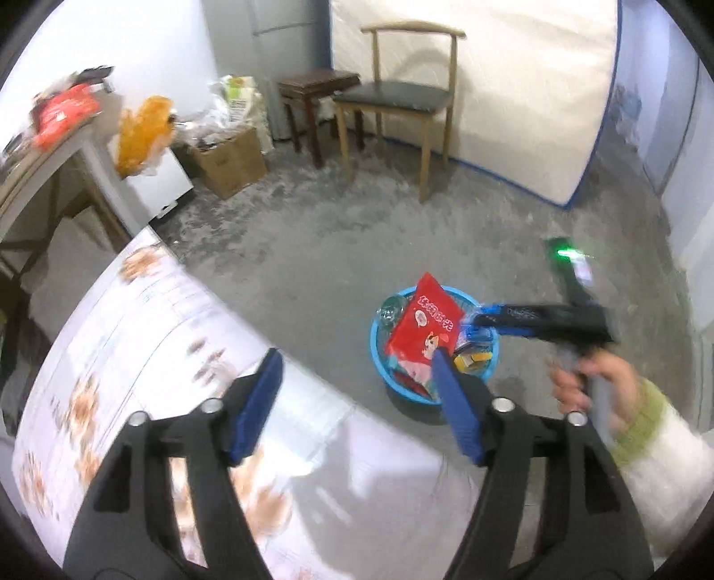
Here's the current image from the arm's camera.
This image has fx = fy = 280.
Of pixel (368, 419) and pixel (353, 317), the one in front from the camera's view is pixel (368, 419).
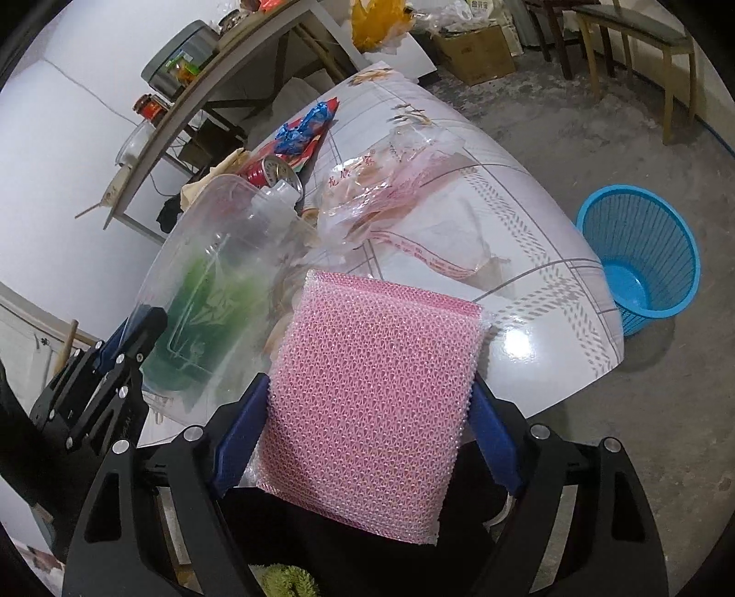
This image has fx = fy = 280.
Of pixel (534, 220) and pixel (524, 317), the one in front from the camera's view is pixel (524, 317).
